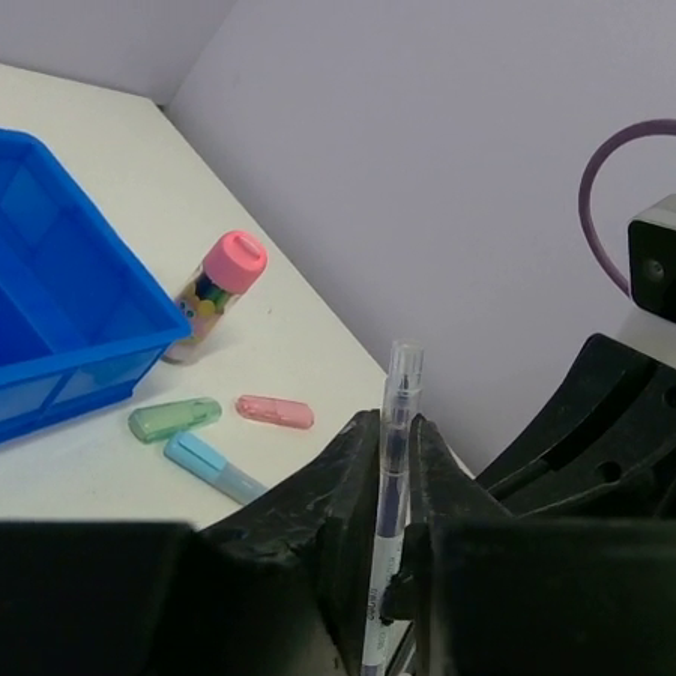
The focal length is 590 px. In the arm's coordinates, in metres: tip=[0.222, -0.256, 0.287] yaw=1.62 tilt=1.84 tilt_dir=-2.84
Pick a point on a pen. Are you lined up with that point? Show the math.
Pen: pixel (401, 395)
Spot straight below the gripper: (392, 431)
Error right in the picture ≈ -0.006 m
Error up in the picture ≈ -0.001 m
Picture right, in the arm's axes = (cos(yaw), sin(yaw)) = (cos(1.62), sin(1.62)) = (-0.049, 0.999)
Picture up, in the arm's axes = (-sin(yaw), cos(yaw)) = (-0.999, -0.049)
Move = error right × picture right + error up × picture up = -0.006 × (-0.049, 0.999) + (-0.001) × (-0.999, -0.049) = (0.001, -0.006) m
Goal = tip + move = (0.222, -0.256) + (0.001, -0.006) = (0.223, -0.262) m
Length of the move = √(0.001² + (-0.006)²) = 0.006 m
Lined up (within 0.02 m)? 0.006 < 0.02, so yes
